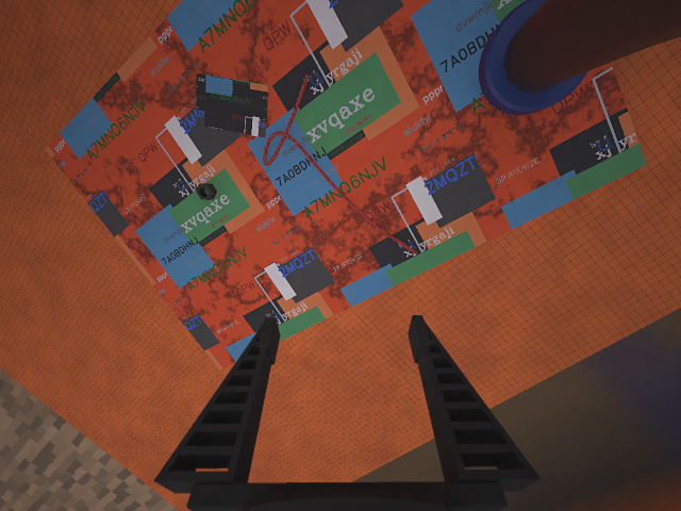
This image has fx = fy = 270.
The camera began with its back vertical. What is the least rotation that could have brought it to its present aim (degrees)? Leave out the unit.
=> 71
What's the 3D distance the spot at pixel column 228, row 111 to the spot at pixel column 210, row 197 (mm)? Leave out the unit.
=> 102
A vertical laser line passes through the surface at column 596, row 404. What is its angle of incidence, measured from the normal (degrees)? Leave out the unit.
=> 90
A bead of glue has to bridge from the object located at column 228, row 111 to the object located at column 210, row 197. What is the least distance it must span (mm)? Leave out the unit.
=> 64
